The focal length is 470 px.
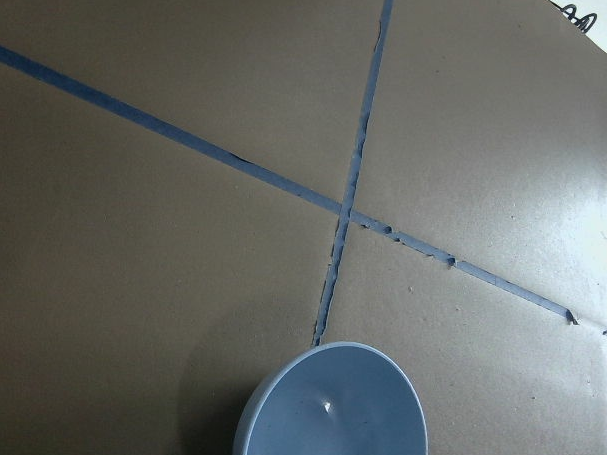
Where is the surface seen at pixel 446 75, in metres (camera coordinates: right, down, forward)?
(0.145, -0.155, 0.475)

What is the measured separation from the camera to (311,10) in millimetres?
400

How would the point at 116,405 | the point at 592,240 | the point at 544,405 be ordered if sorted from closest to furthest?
1. the point at 116,405
2. the point at 544,405
3. the point at 592,240

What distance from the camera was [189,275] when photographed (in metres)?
0.305

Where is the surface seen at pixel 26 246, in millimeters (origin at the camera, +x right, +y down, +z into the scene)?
(-156, 11, 262)

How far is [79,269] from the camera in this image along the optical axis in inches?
10.75

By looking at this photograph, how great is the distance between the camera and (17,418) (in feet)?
0.803

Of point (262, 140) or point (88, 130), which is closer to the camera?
point (88, 130)

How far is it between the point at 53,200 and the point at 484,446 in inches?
15.62

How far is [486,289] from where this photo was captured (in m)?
0.447

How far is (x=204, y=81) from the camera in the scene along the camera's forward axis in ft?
1.105

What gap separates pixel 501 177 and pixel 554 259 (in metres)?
0.113

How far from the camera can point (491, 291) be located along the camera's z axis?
0.450m

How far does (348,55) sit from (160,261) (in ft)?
0.808

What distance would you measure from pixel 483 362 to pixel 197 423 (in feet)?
0.885

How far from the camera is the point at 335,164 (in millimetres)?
383

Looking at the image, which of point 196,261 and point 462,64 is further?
point 462,64

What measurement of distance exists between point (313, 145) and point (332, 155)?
0.019 metres

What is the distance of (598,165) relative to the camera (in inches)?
23.42

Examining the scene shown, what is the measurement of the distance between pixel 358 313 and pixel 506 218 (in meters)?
0.216

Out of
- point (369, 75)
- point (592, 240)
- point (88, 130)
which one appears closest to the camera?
point (88, 130)

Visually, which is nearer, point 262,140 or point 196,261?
point 196,261

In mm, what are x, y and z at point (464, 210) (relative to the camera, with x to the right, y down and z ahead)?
(156, -16, 452)
